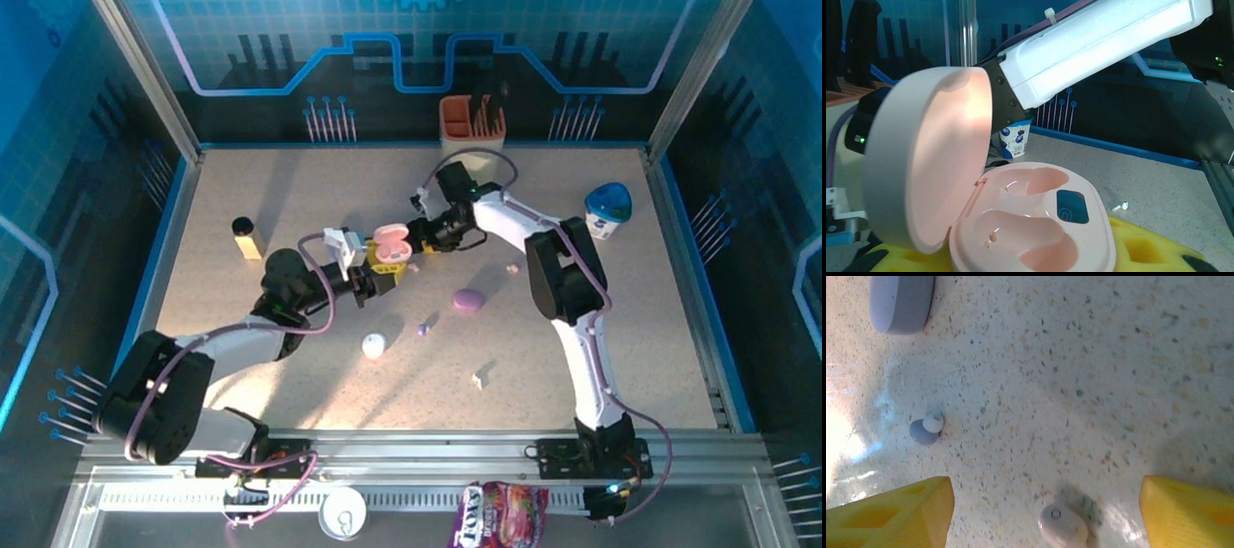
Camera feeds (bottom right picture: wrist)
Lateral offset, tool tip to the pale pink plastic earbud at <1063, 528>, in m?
Right by 0.007 metres
